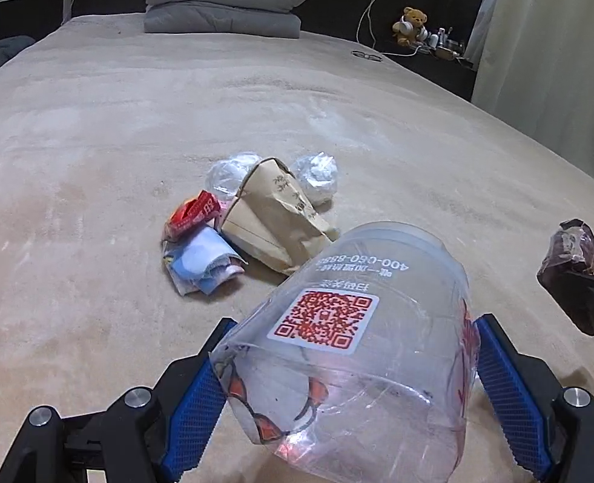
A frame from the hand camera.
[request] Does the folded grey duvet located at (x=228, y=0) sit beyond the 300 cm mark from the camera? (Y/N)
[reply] N
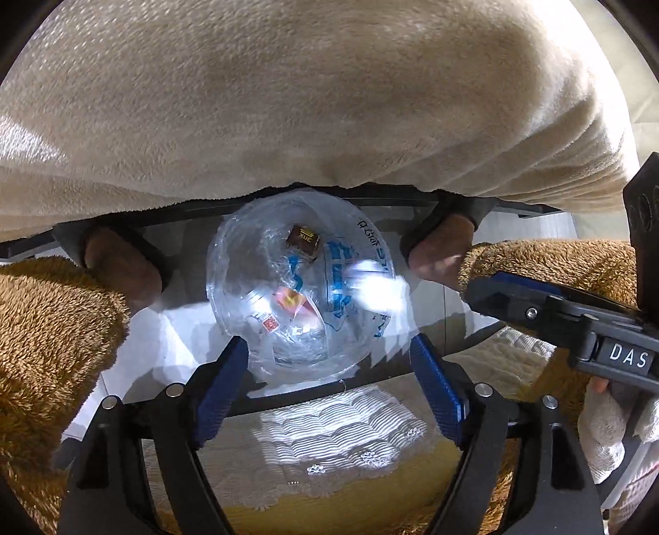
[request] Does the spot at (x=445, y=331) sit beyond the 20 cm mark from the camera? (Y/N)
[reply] Y
